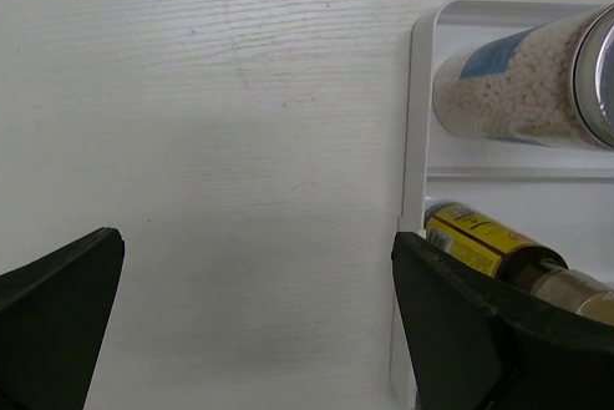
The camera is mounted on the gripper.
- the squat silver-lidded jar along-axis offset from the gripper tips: 5.8 cm
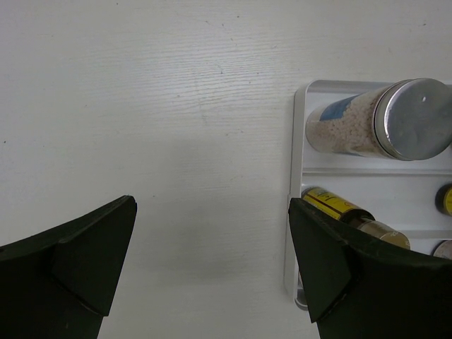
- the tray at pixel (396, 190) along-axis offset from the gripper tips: 12.7 cm
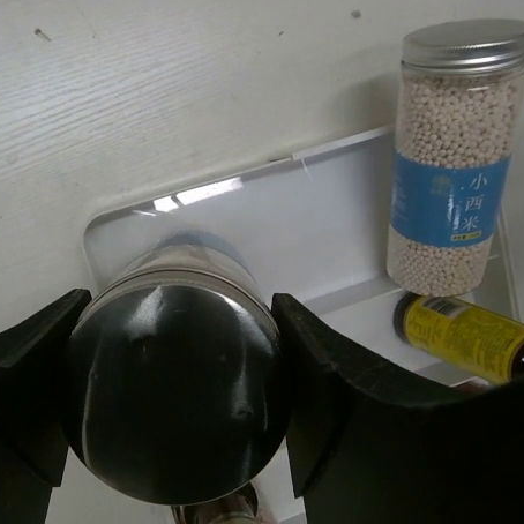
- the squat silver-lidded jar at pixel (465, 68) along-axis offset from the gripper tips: 11.5 cm
